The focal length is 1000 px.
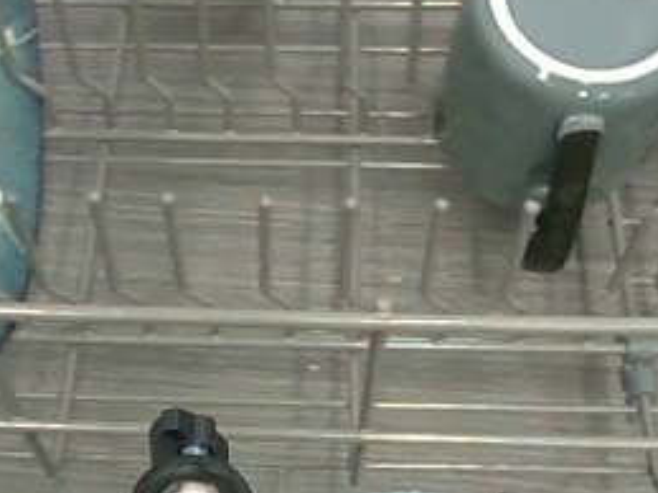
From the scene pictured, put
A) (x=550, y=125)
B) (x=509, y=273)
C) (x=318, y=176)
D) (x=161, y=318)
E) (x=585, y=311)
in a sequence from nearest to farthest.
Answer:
1. (x=161, y=318)
2. (x=550, y=125)
3. (x=509, y=273)
4. (x=585, y=311)
5. (x=318, y=176)

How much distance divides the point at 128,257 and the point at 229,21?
14.1 centimetres

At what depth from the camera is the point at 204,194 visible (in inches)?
18.20

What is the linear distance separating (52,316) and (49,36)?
28.9 centimetres

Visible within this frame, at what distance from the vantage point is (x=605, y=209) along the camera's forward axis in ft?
1.518

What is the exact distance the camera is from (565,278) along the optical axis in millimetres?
445

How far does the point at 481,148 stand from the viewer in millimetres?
395

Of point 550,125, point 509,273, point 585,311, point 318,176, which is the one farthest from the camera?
point 318,176

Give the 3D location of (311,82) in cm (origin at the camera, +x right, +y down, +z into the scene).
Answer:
(-0.9, -7.7, 49.7)

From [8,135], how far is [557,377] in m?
0.247

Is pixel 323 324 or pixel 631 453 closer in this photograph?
pixel 323 324

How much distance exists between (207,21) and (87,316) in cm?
29.8

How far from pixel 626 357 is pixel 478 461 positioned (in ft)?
0.232

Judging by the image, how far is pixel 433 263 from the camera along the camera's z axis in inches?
17.34

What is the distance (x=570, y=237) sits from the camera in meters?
0.373

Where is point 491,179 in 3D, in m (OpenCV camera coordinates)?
(0.063, -0.025, 0.403)

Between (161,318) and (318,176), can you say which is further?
(318,176)

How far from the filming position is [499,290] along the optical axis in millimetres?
442

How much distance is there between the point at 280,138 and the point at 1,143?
12.8cm

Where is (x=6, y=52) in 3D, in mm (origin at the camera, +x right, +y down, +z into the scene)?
(-129, -77, 405)

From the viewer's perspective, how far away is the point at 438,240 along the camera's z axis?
0.453 m

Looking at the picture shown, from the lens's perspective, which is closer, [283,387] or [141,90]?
[283,387]

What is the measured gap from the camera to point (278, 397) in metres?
0.409
